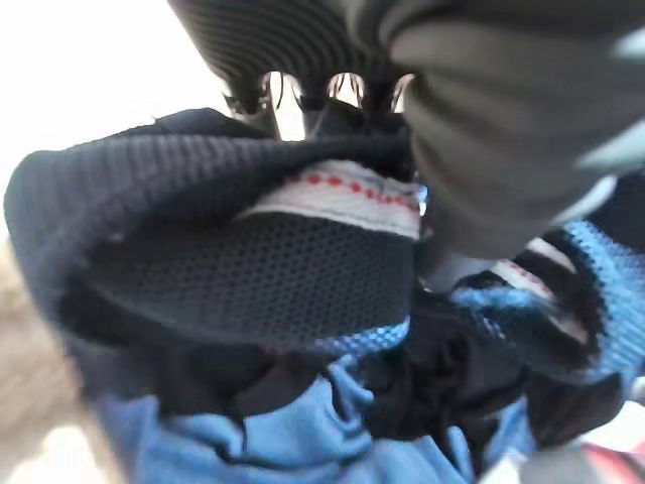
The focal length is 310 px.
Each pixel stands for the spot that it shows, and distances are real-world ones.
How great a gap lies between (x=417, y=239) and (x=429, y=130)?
3.1 cm

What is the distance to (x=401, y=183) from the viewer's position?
0.280 ft

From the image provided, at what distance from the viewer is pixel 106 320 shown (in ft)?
0.197

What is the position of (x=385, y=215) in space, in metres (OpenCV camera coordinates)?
(0.016, -0.012, 0.088)

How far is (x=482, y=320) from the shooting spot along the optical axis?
0.074m

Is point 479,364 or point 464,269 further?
point 479,364

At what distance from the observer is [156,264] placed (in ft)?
0.284

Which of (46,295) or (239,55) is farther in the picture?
(239,55)

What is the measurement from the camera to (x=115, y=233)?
78 millimetres

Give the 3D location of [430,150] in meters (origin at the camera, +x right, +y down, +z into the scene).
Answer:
(0.020, -0.022, 0.064)

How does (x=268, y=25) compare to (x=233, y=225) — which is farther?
(x=233, y=225)

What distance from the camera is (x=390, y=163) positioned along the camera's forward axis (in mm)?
88

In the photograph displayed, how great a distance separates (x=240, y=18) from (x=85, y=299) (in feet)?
0.223

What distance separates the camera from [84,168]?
6.2 cm

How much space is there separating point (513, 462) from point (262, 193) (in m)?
0.152

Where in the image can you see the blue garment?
(292, 428)

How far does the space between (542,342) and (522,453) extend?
10.6cm

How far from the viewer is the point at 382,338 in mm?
89
